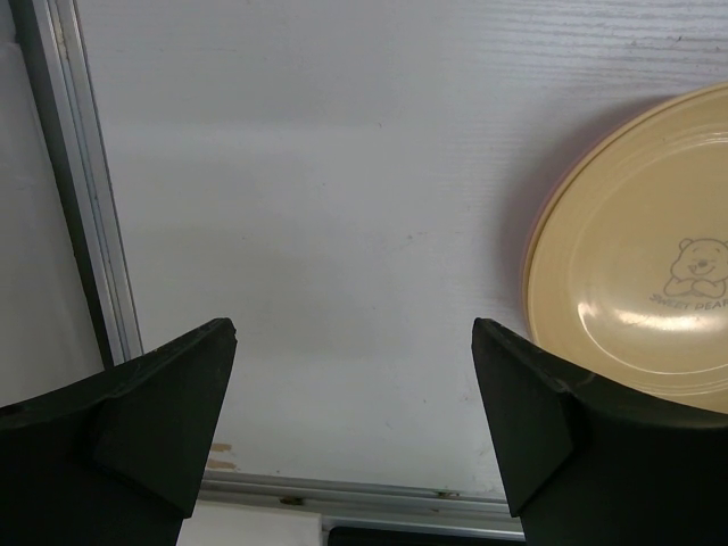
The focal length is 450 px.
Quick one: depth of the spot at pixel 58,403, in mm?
79 millimeters or so.
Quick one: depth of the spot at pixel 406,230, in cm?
I'd estimate 28.4 centimeters.
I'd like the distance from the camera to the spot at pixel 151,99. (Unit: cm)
I'd estimate 27.1 centimeters.
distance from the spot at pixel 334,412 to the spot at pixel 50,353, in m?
Around 0.240 meters, point to point.
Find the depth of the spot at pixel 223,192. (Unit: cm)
About 28.7 centimeters.
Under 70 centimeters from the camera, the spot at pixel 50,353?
Yes.
